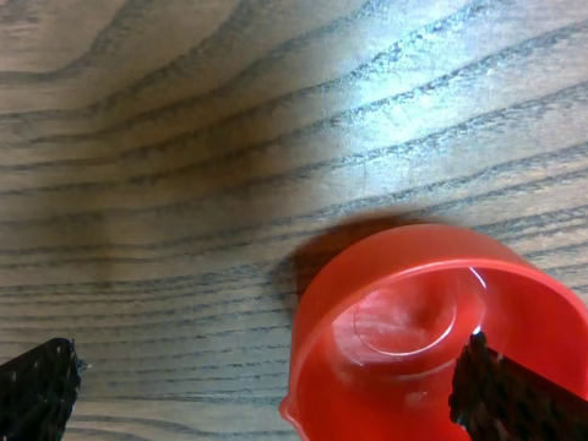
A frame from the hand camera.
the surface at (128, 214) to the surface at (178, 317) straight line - 33 mm
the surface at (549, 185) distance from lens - 106 mm
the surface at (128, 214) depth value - 107 mm
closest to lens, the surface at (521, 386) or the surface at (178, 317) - The surface at (521, 386)
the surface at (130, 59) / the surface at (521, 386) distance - 112 mm
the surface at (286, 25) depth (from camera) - 95 mm
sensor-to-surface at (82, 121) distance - 100 mm
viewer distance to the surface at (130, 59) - 96 mm
